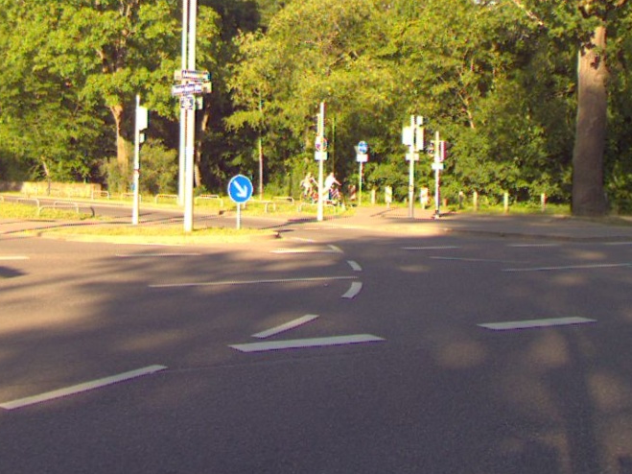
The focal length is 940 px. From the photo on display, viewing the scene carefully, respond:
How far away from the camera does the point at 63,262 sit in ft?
39.1

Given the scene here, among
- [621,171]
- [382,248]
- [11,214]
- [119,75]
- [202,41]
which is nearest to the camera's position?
[382,248]

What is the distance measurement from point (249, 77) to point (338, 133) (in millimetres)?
6152

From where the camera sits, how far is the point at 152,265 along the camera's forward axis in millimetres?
11761

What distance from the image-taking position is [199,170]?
71.2m

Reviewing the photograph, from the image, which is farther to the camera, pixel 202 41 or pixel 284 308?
pixel 202 41

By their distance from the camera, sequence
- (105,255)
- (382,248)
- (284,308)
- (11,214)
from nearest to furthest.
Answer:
(284,308)
(105,255)
(382,248)
(11,214)

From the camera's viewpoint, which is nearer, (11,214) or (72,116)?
(11,214)

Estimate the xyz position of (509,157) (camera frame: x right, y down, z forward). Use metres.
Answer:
(9.16, -3.81, 48.44)

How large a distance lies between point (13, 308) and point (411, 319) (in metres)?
3.55

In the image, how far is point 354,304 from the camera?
946cm

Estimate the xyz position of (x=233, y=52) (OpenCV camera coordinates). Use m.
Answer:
(-5.37, -11.44, 60.42)

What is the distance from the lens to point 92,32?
165ft

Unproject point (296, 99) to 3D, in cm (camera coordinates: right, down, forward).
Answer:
(-118, -737, 5276)

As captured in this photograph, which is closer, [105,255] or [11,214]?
[105,255]

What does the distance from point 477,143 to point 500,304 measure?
132ft

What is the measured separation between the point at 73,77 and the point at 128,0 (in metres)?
5.54

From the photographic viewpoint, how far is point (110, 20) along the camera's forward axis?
5075cm

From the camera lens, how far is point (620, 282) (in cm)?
1226

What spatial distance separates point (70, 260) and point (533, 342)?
6325mm

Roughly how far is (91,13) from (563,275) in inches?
1628

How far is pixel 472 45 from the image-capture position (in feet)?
187

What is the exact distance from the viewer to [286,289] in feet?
33.3
